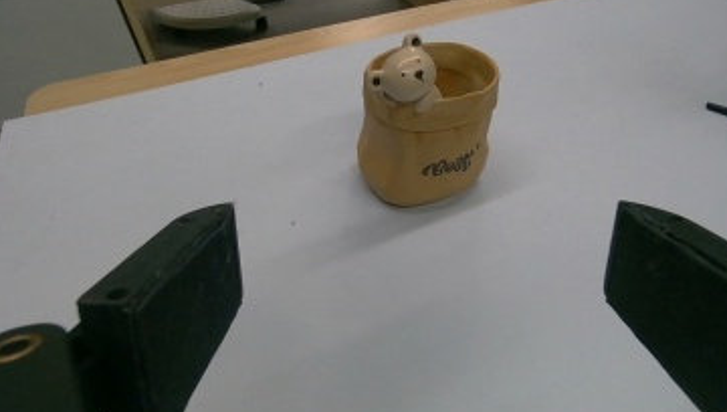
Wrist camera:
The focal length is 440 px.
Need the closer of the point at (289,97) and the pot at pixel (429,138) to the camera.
pot at pixel (429,138)
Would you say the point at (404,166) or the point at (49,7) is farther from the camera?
point at (49,7)
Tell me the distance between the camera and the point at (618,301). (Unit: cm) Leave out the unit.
9.2
